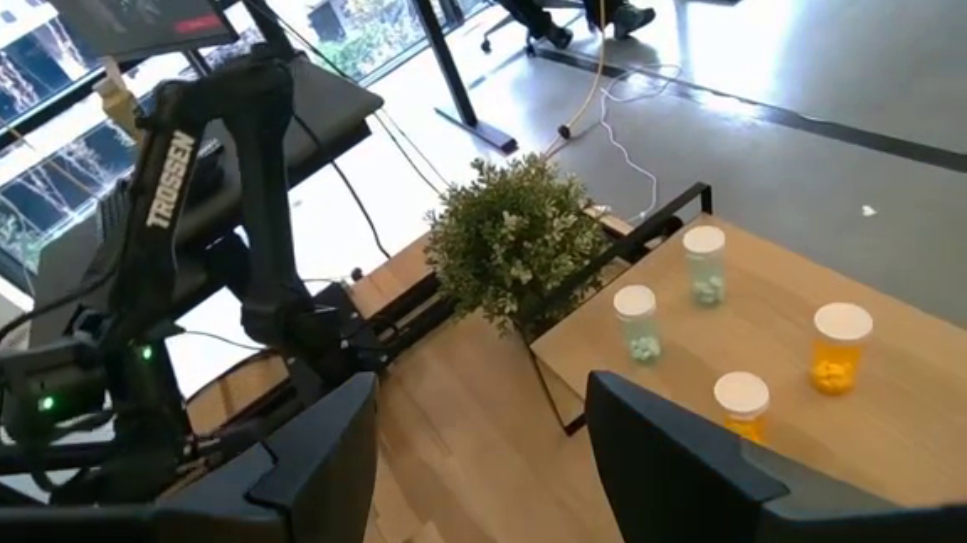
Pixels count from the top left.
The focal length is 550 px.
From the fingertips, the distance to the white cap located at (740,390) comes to 244 millimeters.
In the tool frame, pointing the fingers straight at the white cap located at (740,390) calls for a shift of 153 millimeters to the right and 95 millimeters down.
